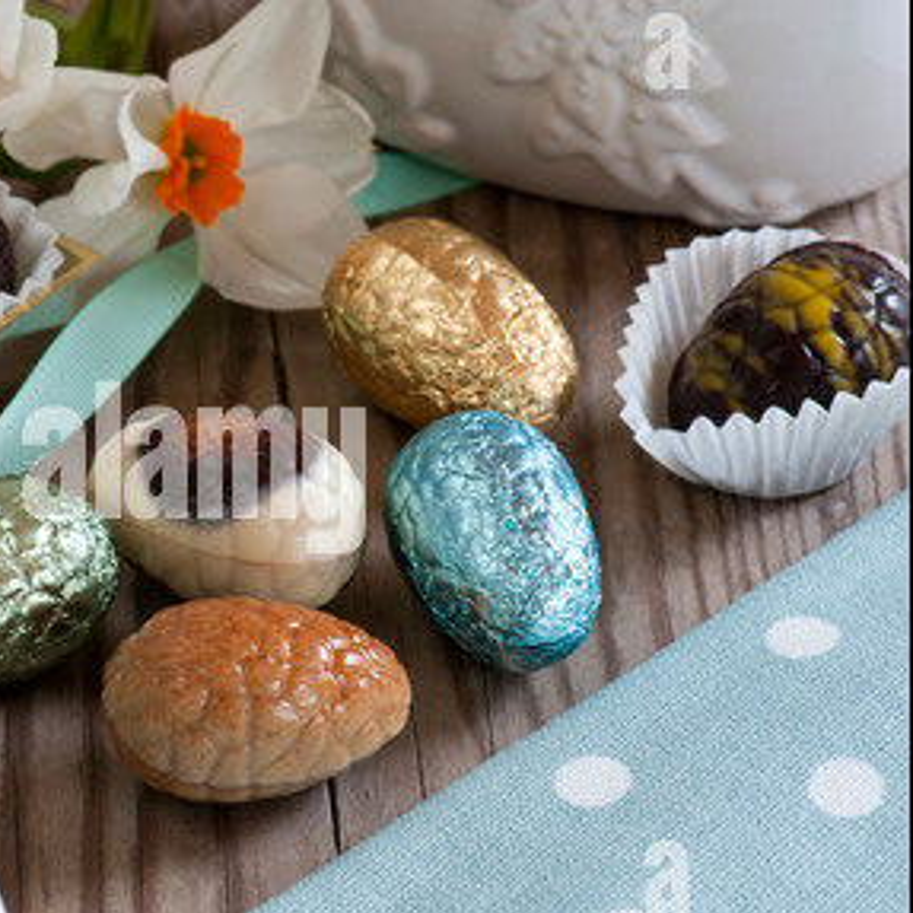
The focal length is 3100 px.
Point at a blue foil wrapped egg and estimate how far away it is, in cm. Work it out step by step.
Pixel: (494, 539)
Endpoints: (440, 421), (555, 663)
Span in the image = √((555 − 440)² + (663 − 421)²) = 268 px
Actual span ≈ 3.3 cm
Distance from the camera = focal length × actual span / span in the image = 3100 × 3.3 / 268 = 38.2 cm
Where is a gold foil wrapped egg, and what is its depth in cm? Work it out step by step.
Pixel: (446, 329)
Endpoints: (332, 271), (574, 392)
Span in the image = √((574 − 332)² + (392 − 271)²) = 271 px
Actual span ≈ 3.7 cm
Distance from the camera = focal length × actual span / span in the image = 3100 × 3.7 / 271 = 42.3 cm
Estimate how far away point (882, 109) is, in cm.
44.9
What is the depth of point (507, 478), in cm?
38.6
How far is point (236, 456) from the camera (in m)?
0.392
